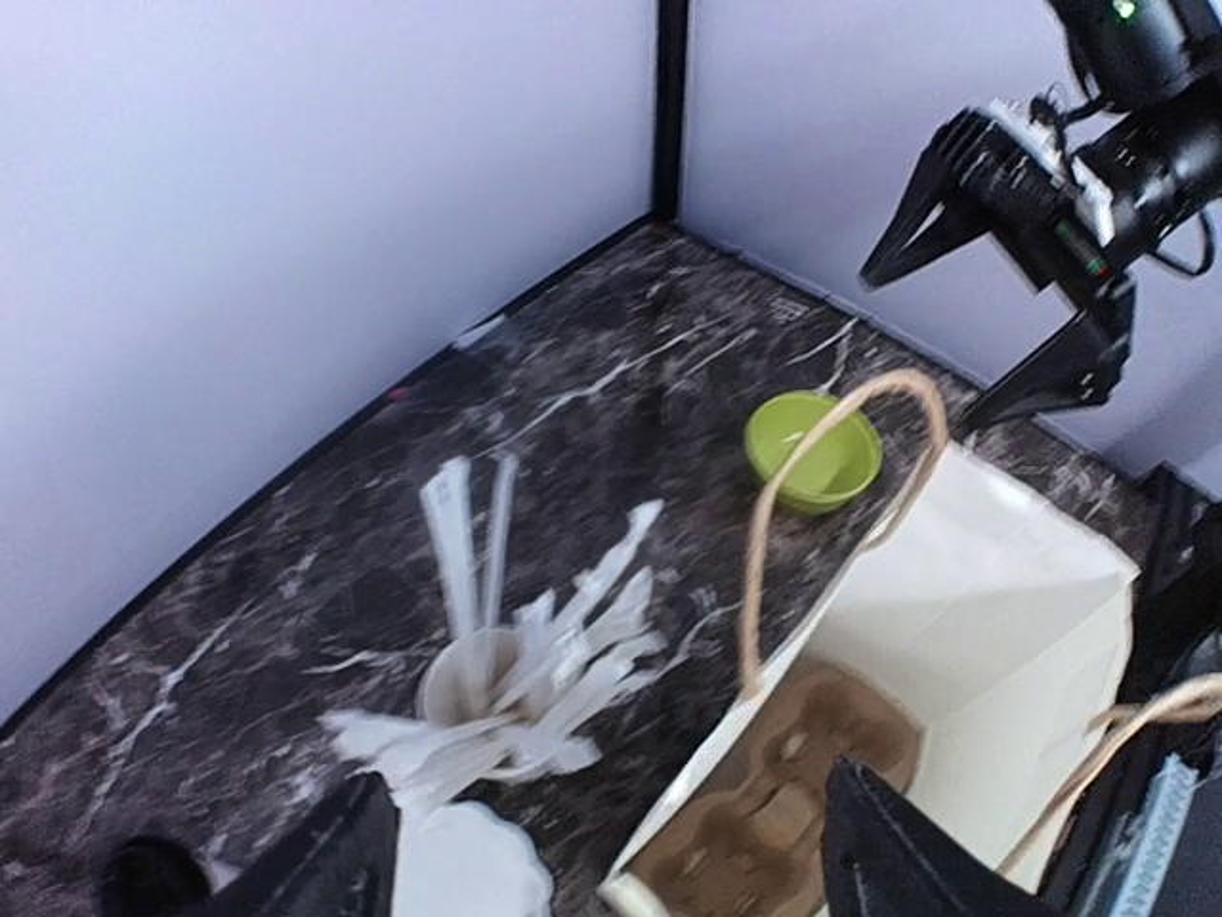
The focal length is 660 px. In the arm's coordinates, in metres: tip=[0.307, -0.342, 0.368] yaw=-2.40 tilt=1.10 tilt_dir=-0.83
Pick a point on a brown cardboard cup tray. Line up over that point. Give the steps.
Brown cardboard cup tray: at (793, 774)
Spot straight below the gripper: (606, 887)
Offset right in the picture: about 0.117 m
Offset up in the picture: about 0.062 m
Picture right, in the arm's axes = (cos(yaw), sin(yaw)) = (cos(-2.40), sin(-2.40)) = (-0.737, -0.675)
Picture up, in the arm's axes = (-sin(yaw), cos(yaw)) = (0.675, -0.737)
Move = offset right * picture right + offset up * picture up = 0.117 * (-0.737, -0.675) + 0.062 * (0.675, -0.737) = (-0.044, -0.125) m
Target = tip + move = (0.307, -0.342) + (-0.044, -0.125) = (0.263, -0.467) m
Distance to move = sqrt((-0.044)^2 + (-0.125)^2) = 0.133 m
Lined up to begin with (within 0.02 m)? 0.133 >= 0.02, so no
